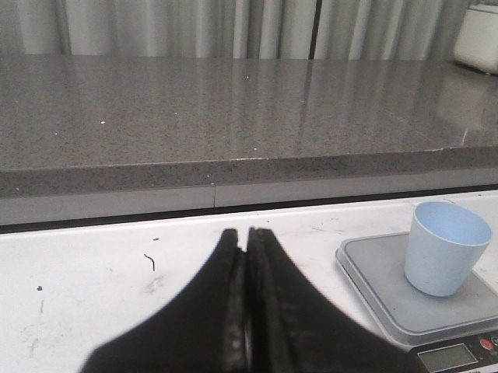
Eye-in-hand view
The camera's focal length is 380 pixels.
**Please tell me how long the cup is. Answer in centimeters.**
Roughly 10.1 centimeters at its longest.

